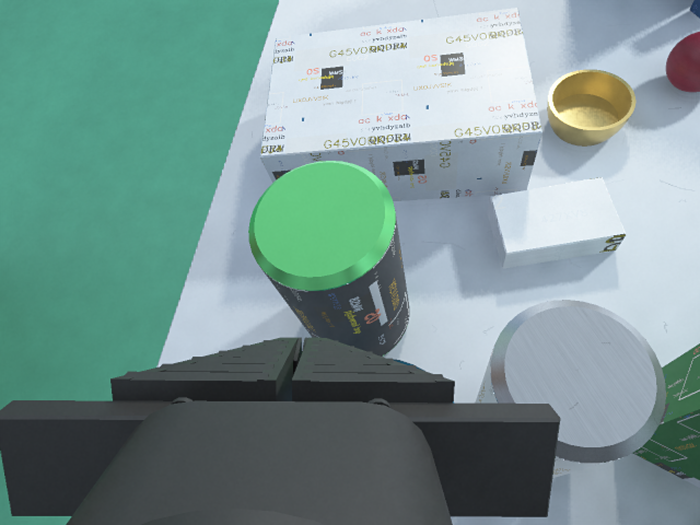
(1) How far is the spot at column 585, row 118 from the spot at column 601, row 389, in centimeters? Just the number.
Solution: 26
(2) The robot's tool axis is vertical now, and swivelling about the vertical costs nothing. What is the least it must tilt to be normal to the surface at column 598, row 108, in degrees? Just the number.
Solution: 0
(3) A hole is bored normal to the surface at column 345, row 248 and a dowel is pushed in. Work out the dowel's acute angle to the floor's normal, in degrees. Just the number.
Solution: 0
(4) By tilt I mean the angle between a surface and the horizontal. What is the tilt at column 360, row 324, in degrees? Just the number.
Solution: 90
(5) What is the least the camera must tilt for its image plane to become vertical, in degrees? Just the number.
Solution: 62
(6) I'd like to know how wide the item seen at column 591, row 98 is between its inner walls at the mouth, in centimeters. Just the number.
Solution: 5
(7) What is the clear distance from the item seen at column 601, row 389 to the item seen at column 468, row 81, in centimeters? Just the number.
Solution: 13
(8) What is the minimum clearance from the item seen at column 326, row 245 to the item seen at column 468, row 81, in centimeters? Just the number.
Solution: 5
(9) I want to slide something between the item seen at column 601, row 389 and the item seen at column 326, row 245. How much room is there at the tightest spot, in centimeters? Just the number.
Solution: 6
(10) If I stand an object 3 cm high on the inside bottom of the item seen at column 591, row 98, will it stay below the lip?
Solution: no
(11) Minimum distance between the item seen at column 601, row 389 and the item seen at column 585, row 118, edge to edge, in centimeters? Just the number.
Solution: 17
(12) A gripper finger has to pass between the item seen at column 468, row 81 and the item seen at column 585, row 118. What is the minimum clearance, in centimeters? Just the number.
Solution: 2
